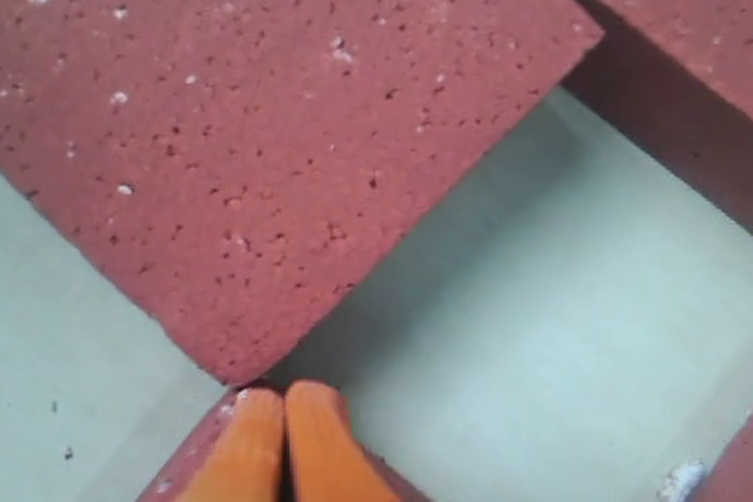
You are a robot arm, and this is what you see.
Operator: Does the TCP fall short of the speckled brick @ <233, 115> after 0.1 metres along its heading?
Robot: No
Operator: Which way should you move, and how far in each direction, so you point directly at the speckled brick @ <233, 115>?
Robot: Left: 0.012 metres, up: 0.044 metres
